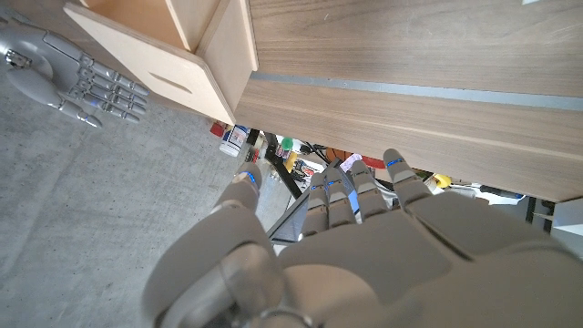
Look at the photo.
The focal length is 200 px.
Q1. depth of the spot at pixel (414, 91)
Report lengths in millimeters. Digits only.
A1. 270

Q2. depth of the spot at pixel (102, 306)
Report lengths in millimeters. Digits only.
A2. 955

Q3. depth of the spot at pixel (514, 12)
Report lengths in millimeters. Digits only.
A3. 158

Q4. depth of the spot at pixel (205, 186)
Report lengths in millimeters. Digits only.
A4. 1281

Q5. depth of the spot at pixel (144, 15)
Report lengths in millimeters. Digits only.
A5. 222

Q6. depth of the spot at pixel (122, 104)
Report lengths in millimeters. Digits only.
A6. 430

